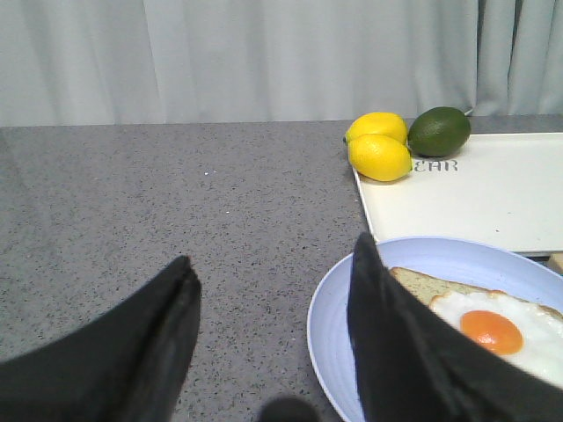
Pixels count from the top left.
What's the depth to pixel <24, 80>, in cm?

Roughly 71.4 centimetres.

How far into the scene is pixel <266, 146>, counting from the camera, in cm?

66.4 centimetres or so.

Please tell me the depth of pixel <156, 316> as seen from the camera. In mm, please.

85 millimetres from the camera.

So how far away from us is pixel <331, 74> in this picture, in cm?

Somewhere near 71.1 centimetres.

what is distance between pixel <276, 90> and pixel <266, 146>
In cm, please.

11.9 centimetres

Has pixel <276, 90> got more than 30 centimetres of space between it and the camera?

Yes.

